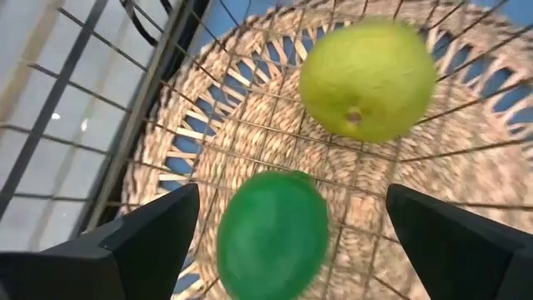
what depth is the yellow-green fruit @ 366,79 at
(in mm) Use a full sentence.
The z-distance from the camera to the yellow-green fruit @ 366,79 is 150 mm.

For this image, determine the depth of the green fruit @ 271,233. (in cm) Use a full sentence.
Along the camera's viewing axis, the green fruit @ 271,233 is 15.1 cm out.

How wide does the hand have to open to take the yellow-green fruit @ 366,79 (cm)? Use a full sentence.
A gripper closing on the yellow-green fruit @ 366,79 needs an opening of about 7.8 cm.

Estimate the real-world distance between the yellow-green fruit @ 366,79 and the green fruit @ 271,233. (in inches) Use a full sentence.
Between the yellow-green fruit @ 366,79 and the green fruit @ 271,233, the distance is 4.0 in.

